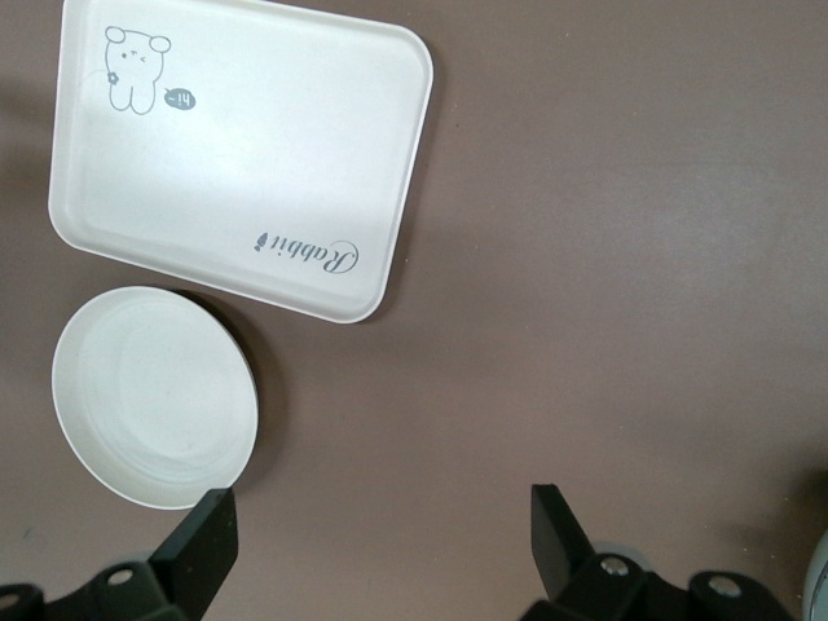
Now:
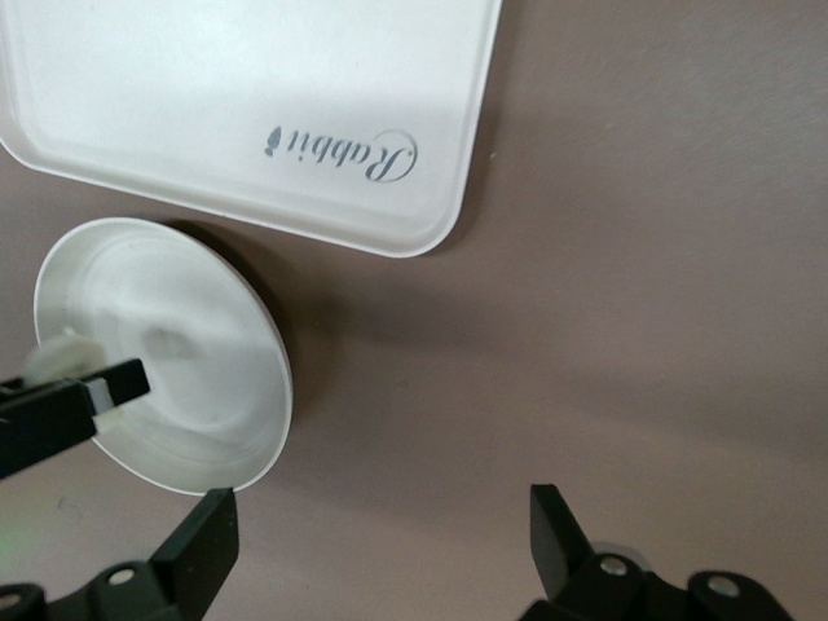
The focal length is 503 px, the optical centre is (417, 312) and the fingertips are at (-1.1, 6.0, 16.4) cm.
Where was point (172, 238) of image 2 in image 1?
[177, 303]
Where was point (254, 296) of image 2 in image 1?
[235, 347]
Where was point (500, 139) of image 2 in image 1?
[412, 249]
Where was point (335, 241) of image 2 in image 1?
[298, 310]
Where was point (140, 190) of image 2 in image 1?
[157, 268]
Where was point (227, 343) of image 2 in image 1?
[208, 384]
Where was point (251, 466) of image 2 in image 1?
[217, 482]
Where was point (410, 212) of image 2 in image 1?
[352, 293]
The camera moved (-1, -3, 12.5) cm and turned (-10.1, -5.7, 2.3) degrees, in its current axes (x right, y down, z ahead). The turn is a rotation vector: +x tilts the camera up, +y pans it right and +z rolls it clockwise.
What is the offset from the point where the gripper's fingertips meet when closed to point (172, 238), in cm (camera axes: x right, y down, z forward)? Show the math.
Same point in image 1: (177, 303)
Lens distortion: small
Corrected for the turn = (177, 303) rotated by (10.1, 5.7, -2.3) degrees = (231, 224)
Shift in x = 231 - 172 = 59 px
Pixels from centre = 231 - 417 = -186 px
Depth = (focal length * move right - pixels from centre * move ahead) / shift = (503 * (-1) - (-186) * 12.5) / 59 = (-503 - (-2325)) / 59 = 1822 / 59 = 30.9 cm
Right of the camera = (x - centre x) * depth / focal length = (172 - 417) * 30.9 / 503 = -15.1 cm
Down from the camera = (y - centre y) * depth / focal length = (238 - 312) * 30.9 / 503 = -4.5 cm
From the fingertips = (right, down, depth) - fingertips = (-15.1, -4.5, 30.9) - (-1.1, 6.0, 16.4) = (-14.0, -10.5, 14.5) cm
Between the fingers? no
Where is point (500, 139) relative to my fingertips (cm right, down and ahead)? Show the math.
Same point in image 1: (412, 249)
Lens distortion: small
Corrected for the turn = (412, 249) rotated by (10.1, 5.7, -2.3) degrees = (459, 155)
Shift in x = 459 - 500 = -41 px
Pixels from centre = 459 - 417 = 42 px
Depth = (focal length * move right - pixels from centre * move ahead) / shift = (503 * (-1) - 42 * 12.5) / (-41) = (-503 - 525) / (-41) = -1028 / (-41) = 25.1 cm
Right of the camera = (x - centre x) * depth / focal length = (500 - 417) * 25.1 / 503 = 4.1 cm
Down from the camera = (y - centre y) * depth / focal length = (139 - 312) * 25.1 / 503 = -8.6 cm
From the fingertips = (right, down, depth) - fingertips = (4.1, -8.6, 25.1) - (-1.1, 6.0, 16.4) = (5.2, -14.6, 8.7) cm
Between the fingers? no
